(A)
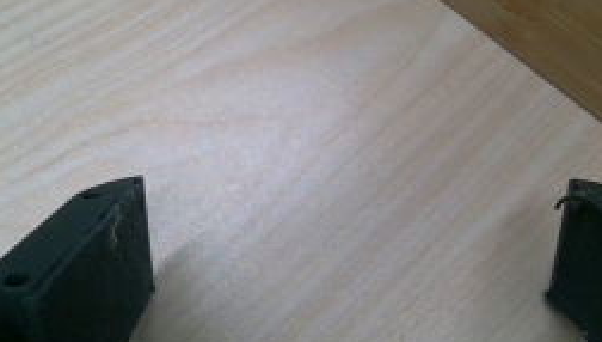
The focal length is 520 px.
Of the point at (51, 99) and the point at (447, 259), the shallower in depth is the point at (447, 259).
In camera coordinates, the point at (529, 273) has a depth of 101 mm.
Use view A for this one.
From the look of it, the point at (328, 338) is 96 mm from the camera.
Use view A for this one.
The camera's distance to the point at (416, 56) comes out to 129 mm.
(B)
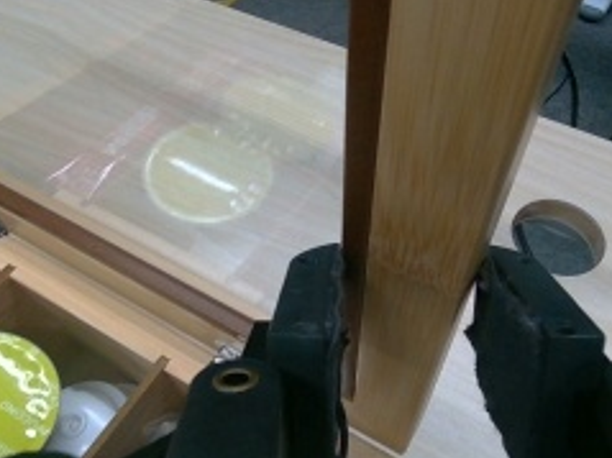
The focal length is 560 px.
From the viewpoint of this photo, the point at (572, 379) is 70 mm away.
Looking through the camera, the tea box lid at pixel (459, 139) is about 72 mm away.
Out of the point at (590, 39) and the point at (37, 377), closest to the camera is the point at (37, 377).
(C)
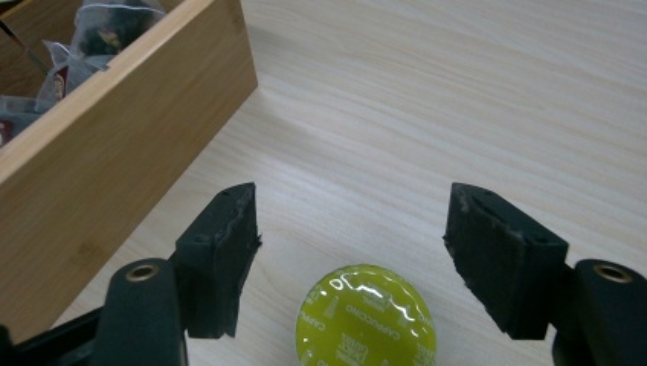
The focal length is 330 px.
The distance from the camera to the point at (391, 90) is 236 mm.
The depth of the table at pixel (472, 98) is 232 mm.
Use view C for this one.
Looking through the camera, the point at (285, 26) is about 271 mm away.
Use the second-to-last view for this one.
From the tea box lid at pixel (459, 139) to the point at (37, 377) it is 166 mm.
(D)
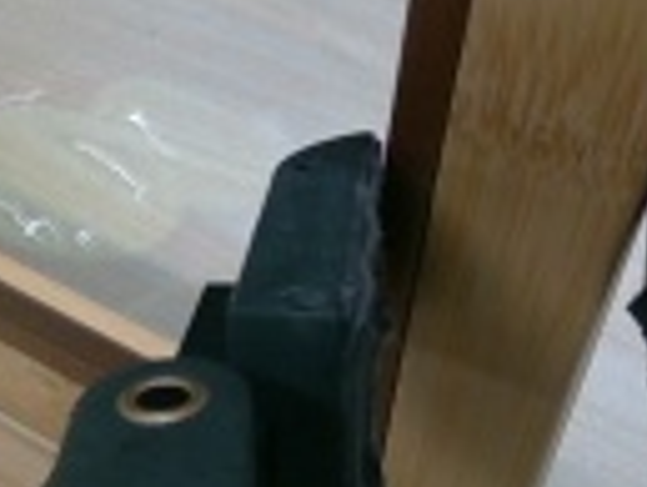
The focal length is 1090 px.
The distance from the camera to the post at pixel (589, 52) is 79 mm.
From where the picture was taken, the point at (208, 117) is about 284 mm away.
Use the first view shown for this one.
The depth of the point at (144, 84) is 127 mm.
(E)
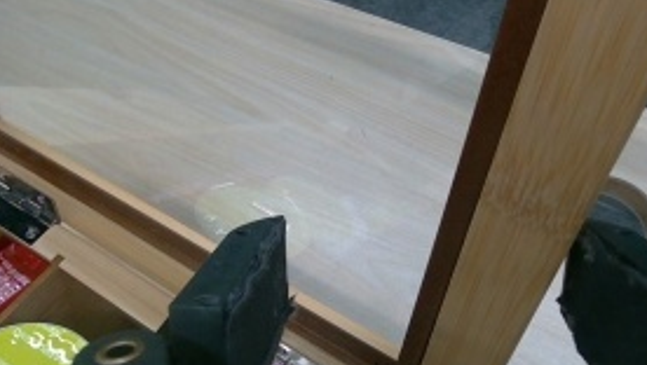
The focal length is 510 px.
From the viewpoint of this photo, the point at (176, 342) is 69 mm away.
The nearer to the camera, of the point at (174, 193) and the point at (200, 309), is the point at (200, 309).
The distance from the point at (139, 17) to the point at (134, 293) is 278 mm.
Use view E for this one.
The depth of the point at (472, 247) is 96 mm.
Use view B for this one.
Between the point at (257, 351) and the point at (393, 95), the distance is 40 mm.
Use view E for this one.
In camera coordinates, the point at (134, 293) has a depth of 177 mm.
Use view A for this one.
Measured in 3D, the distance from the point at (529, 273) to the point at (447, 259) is 16 mm.
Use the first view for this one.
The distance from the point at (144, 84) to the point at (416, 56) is 67 mm.
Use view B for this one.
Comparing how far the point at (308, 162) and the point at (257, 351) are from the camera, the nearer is the point at (257, 351).
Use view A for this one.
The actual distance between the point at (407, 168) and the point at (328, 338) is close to 41 mm.
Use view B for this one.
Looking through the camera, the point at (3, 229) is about 216 mm away.
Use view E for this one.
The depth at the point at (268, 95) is 334 mm.
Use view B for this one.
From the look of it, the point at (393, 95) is 72 mm from the camera.
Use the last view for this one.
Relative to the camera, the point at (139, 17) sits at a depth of 396 mm.
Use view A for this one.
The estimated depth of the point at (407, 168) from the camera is 114 mm.
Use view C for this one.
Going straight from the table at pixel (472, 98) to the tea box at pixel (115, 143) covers 219 mm.
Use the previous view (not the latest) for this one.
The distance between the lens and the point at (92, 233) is 272 mm.
